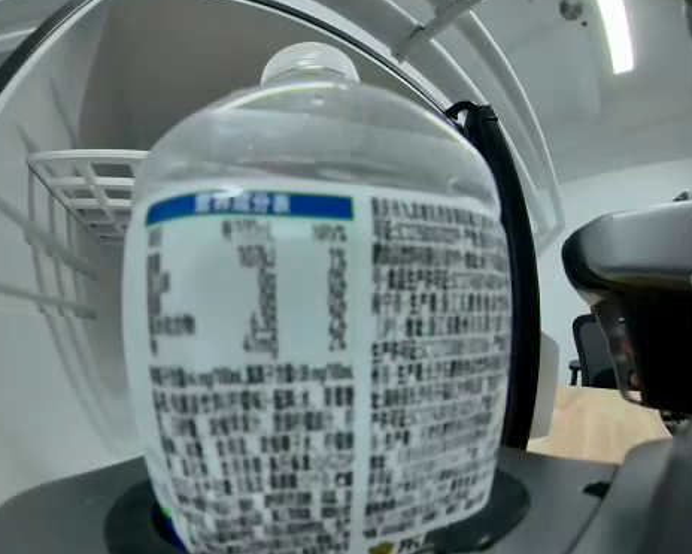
<question>Pick the farther one: pixel (457, 127) or pixel (131, 442).</question>
<answer>Pixel (457, 127) is the more distant one.</answer>
<question>how far is it pixel (131, 442) to pixel (109, 299)</question>
<answer>Close to 16.9 centimeters.</answer>
<question>Checking: how far is pixel (109, 299) from my camera right now?</question>
<answer>Its depth is about 16.4 centimeters.</answer>
<question>Please report the distance between the lens and pixel (118, 321).</question>
<answer>Its depth is about 17.0 centimeters.</answer>
